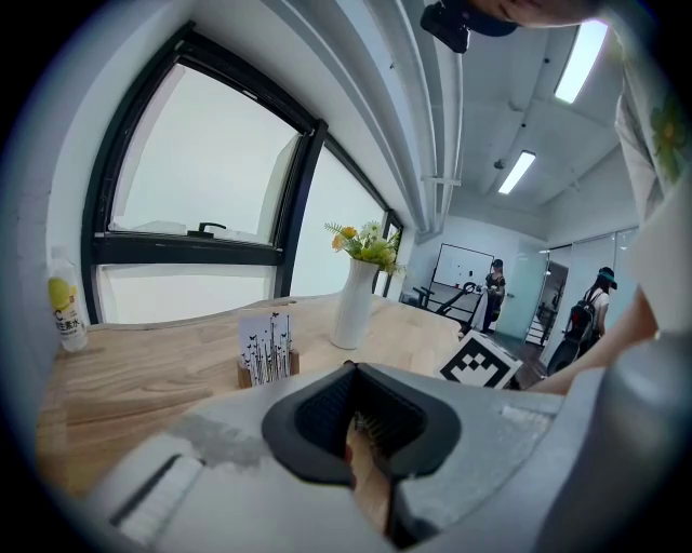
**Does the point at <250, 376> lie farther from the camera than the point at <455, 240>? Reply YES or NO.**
NO

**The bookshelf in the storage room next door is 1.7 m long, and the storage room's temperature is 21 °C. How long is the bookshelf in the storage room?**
The bookshelf in the storage room is 1.7 m long.

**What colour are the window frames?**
Black

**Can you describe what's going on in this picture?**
A fisheye view over a gripper shows a wooden table by large windows with a flower vase, a small card in a holder and a bottle, while people are visible in the room behind.

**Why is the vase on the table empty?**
The vase isn't empty; it has flowers and greenery in it.

